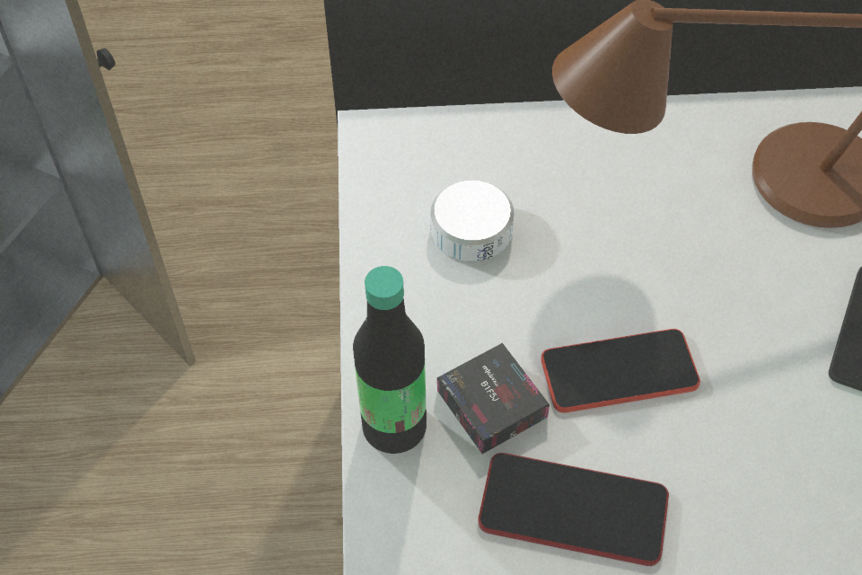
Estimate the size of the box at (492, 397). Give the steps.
Physical span ≈ 8.2 cm
Opposite edges: (467, 361), (518, 433)
Span in the image = √((518 − 467)² + (433 − 361)²) = 88 px
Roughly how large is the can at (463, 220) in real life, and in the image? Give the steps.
Physical span ≈ 8.2 cm
Opposite edges: (431, 220), (513, 220)
Span in the image = 513 − 431 = 82 px
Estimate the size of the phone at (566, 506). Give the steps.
Physical span ≈ 16.0 cm
Opposite edges: (484, 490), (665, 526)
Span in the image = √((665 − 484)² + (526 − 490)²) = 185 px
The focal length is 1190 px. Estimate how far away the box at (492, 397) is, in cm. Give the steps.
Depth = focal length × physical span ÷ span in the image = 1190 × 8.2 ÷ 88 = 110.9 cm
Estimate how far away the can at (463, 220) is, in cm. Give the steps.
Depth = focal length × physical span ÷ span in the image = 1190 × 8.2 ÷ 82 = 119.0 cm
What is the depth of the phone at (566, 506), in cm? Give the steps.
Depth = focal length × physical span ÷ span in the image = 1190 × 16.0 ÷ 185 = 102.9 cm
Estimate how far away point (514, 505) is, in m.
1.05
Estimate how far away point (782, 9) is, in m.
1.39
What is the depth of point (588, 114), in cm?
106.7
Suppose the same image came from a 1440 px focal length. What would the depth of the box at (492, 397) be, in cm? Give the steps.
Depth = focal length × physical span ÷ span in the image = 1440 × 8.2 ÷ 88 = 134.2 cm
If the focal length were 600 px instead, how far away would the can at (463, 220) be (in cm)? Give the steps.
Depth = focal length × physical span ÷ span in the image = 600 × 8.2 ÷ 82 = 60.0 cm
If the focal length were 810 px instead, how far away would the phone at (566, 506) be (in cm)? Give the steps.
Depth = focal length × physical span ÷ span in the image = 810 × 16.0 ÷ 185 = 70.1 cm
